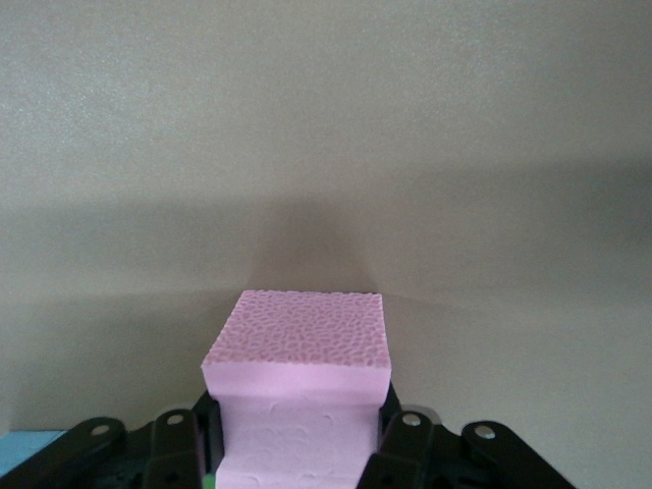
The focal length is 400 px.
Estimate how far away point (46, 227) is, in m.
0.171
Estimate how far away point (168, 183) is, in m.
0.164
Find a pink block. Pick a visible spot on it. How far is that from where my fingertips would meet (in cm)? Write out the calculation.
Where the fingertips would meet: at (304, 398), depth ≈ 16.4 cm
Pink block: at (297, 367), depth ≈ 11.9 cm
Ahead = object depth - fingertip depth = 11.9 - 16.4 = -4.5 cm
Right of the fingertips ≈ 0.1 cm
Down from the fingertips ≈ -2.7 cm
Straight-line distance = √(ahead² + right² + down²) = √((-4.5)² + 0.1² + (-2.7)²) = 5.2 cm
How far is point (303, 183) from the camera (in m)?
0.162
